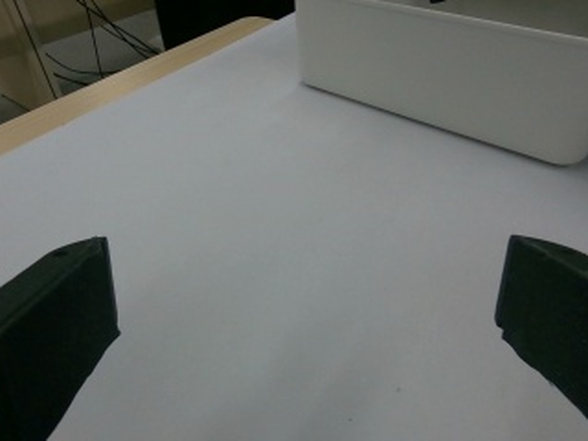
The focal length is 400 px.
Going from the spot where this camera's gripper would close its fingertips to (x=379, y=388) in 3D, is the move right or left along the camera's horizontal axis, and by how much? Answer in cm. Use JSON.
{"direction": "right", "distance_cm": 3.7}

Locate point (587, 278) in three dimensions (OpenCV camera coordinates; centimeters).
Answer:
(5.2, 1.0, 7.3)

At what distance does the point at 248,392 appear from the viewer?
0.191m

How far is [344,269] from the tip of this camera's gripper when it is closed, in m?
0.140

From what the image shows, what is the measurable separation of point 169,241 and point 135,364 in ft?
0.285

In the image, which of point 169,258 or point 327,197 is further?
point 327,197

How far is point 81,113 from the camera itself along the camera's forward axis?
1.373ft

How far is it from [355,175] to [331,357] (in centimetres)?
15.7

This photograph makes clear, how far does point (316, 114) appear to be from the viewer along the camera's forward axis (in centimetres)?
38.5

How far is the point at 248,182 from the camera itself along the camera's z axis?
1.014 ft

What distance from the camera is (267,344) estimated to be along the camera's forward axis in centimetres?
21.0

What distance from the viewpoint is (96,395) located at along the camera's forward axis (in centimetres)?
18.5

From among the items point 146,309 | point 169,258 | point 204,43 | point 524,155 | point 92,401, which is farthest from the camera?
point 204,43

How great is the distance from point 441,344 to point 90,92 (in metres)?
0.452

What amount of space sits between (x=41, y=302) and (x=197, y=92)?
1.271ft

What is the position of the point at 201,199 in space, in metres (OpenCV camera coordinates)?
(-0.069, -0.016, 0.293)

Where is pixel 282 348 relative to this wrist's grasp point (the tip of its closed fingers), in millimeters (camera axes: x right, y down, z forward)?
(-10, 59, 95)

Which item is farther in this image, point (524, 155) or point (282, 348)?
point (524, 155)

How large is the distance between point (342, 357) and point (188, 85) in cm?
34.3

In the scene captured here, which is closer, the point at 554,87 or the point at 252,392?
the point at 252,392

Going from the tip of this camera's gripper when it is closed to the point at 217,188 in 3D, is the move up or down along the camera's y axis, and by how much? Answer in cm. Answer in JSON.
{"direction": "up", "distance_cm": 3.2}

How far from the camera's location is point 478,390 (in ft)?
0.644

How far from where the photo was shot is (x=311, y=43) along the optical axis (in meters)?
0.379

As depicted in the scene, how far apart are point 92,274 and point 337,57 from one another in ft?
1.132

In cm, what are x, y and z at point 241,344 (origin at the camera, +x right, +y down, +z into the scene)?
(-2.8, 6.5, 20.9)

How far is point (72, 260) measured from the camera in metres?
0.076

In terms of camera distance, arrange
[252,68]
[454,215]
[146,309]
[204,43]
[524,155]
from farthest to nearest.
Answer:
[204,43]
[252,68]
[524,155]
[454,215]
[146,309]
